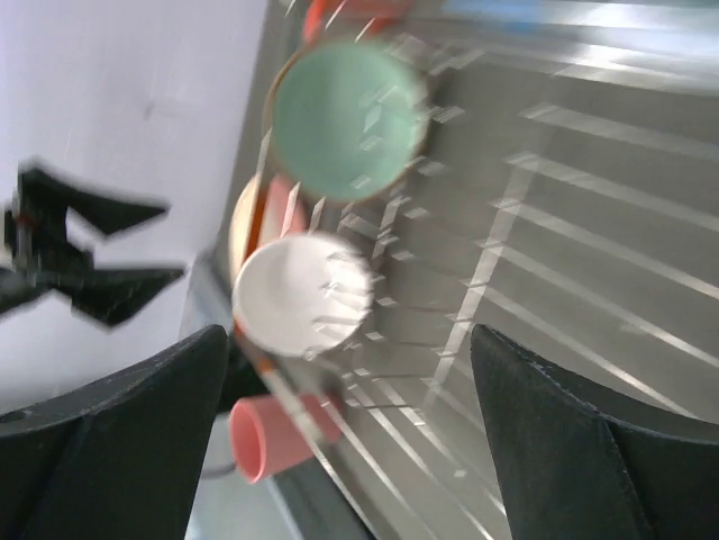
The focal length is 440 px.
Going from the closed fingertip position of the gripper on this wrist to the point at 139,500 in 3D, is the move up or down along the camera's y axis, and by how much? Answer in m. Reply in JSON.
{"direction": "down", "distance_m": 0.026}

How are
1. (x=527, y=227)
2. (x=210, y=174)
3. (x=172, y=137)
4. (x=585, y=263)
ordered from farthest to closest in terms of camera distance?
(x=210, y=174)
(x=172, y=137)
(x=527, y=227)
(x=585, y=263)

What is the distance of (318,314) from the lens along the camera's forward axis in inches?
15.97

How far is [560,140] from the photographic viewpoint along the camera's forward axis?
0.29 meters

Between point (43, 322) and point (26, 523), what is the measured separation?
0.85 m

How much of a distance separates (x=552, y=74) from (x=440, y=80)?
0.10 meters

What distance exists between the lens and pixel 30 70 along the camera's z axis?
56.4 centimetres

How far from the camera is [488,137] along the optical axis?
12.94 inches

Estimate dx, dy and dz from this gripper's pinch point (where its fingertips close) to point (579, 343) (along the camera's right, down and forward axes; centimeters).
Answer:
(14.5, 2.5, 13.3)

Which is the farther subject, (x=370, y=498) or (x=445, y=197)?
(x=370, y=498)

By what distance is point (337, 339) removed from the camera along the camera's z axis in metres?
0.41

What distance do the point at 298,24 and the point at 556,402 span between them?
563mm

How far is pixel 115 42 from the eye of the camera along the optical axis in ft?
1.96

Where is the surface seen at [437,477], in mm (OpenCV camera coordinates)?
(68, 176, 378)

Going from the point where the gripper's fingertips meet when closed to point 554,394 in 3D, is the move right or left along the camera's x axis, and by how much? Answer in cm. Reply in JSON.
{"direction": "right", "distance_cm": 4.3}

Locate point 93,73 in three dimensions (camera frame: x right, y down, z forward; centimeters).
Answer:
(-36.8, -27.7, 60.2)

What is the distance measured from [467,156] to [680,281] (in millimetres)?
169

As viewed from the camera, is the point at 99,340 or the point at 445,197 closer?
the point at 445,197

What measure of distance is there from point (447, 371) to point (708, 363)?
0.18 metres

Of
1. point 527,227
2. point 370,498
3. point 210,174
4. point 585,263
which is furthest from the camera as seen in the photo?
point 210,174

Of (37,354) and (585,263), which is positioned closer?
(585,263)

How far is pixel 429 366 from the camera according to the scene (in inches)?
15.03

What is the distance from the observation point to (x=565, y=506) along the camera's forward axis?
8.3cm

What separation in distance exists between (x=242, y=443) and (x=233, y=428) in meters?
0.02

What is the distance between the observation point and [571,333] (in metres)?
0.29

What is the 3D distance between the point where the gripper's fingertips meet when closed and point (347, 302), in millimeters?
250

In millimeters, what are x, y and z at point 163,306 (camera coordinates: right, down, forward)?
(-387, 65, 865)
